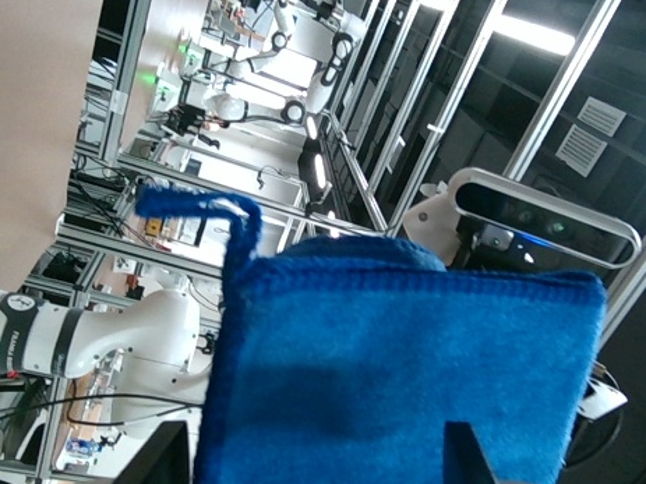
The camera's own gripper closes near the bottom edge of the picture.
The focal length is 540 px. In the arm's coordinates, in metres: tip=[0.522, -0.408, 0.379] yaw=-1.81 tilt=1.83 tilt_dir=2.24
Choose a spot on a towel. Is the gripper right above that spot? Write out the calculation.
Towel: at (356, 343)
Going straight down, the gripper lands: left of the image
Offset right in the image ≈ 0.042 m
Offset up in the image ≈ -0.016 m
Image right, in the arm's axes = (cos(yaw), sin(yaw)) = (cos(-1.81), sin(-1.81)) = (-0.237, -0.972)
Image up, in the arm's axes = (-sin(yaw), cos(yaw)) = (0.972, -0.237)
Move = offset right × image right + offset up × image up = 0.042 × (-0.237, -0.972) + (-0.016) × (0.972, -0.237) = (-0.026, -0.037) m
Goal = tip + move = (0.522, -0.408) + (-0.026, -0.037) = (0.496, -0.445) m
Distance to move = √((-0.026)² + (-0.037)²) = 0.045 m
Lined up (within 0.02 m)? 0.045 ≥ 0.02, so no
